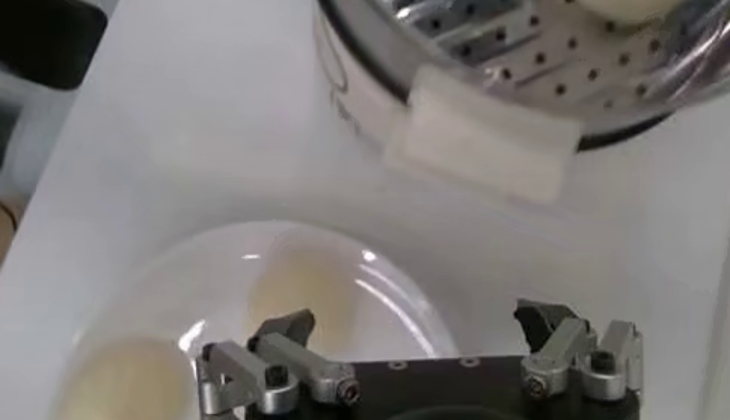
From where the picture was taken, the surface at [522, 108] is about 22.8 cm away.
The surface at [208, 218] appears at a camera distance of 41.8 cm.
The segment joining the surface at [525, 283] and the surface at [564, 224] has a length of 6.7 cm.
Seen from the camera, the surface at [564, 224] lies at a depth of 44.8 cm.
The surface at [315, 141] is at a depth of 43.5 cm.
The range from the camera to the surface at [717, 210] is 46.4 cm.
